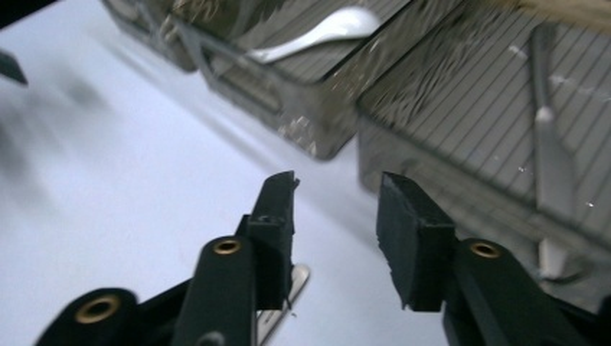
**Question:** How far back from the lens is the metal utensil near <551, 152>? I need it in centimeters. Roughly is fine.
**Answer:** about 21 cm

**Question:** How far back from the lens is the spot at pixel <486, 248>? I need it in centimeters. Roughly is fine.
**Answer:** about 7 cm

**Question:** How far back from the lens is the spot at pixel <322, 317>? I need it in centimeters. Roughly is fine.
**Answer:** about 18 cm

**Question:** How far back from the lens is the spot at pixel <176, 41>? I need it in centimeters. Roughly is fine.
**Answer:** about 28 cm

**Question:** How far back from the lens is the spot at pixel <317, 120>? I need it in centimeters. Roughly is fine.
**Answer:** about 19 cm

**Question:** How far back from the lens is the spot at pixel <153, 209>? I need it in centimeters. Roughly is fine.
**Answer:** about 23 cm

